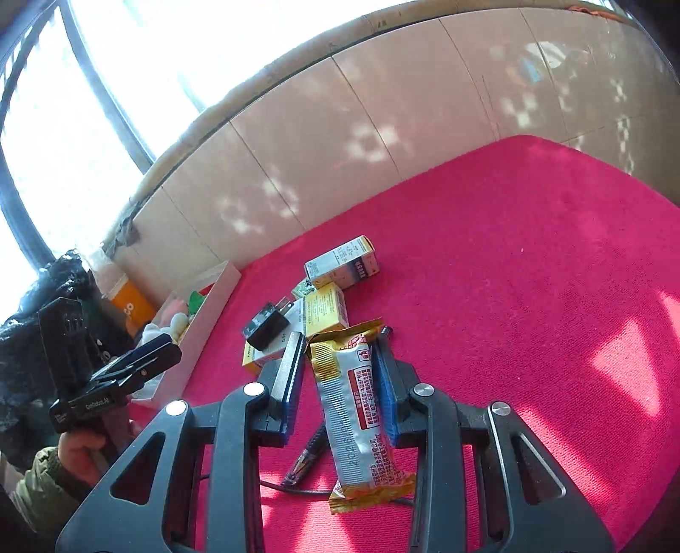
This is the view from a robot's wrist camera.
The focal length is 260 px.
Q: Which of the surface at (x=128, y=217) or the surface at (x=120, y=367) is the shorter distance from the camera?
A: the surface at (x=120, y=367)
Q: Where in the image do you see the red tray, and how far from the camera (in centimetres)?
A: I'd need a view that shows the red tray, and this one doesn't.
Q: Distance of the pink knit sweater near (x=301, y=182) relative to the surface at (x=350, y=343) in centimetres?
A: I can't answer that: there isn't a pink knit sweater in the photo.
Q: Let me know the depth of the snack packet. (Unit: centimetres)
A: 8.8 centimeters
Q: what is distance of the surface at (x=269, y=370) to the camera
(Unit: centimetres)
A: 8.9 centimeters
